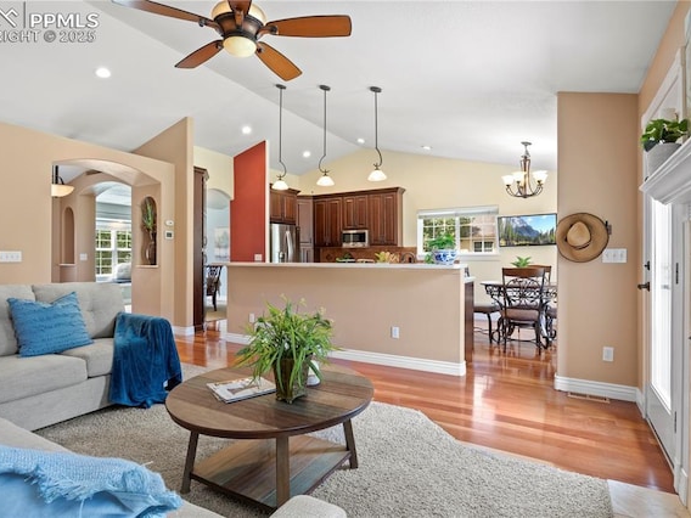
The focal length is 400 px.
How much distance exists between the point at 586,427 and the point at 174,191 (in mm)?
5584

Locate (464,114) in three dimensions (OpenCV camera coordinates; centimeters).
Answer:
(129, -157, 437)

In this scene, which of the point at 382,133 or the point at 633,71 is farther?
the point at 382,133

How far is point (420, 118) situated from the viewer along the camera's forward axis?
4.88m

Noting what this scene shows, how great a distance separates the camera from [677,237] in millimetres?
2057

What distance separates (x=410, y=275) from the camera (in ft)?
13.5

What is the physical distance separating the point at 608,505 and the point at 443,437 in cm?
89

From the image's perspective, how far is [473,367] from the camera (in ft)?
13.5

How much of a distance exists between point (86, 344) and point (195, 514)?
2396mm

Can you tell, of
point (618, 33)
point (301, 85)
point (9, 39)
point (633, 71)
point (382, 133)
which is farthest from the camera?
point (382, 133)

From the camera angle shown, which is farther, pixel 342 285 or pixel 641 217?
pixel 342 285

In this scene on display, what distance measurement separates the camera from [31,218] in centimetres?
417

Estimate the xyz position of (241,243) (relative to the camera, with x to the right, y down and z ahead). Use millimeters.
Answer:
(-1860, -271, 7045)

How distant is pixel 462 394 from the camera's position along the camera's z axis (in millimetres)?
3348

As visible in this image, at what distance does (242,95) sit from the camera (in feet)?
17.9

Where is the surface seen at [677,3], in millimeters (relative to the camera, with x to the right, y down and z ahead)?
(1668, -1290, 2045)

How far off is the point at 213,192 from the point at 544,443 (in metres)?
6.78

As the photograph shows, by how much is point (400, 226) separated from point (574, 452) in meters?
5.73

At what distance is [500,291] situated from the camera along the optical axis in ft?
16.8

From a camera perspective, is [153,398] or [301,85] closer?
[153,398]

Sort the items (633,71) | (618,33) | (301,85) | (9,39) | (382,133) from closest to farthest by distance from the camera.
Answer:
(618,33), (633,71), (9,39), (301,85), (382,133)

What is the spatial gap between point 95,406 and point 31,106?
3.49 metres

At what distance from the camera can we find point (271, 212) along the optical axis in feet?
24.7
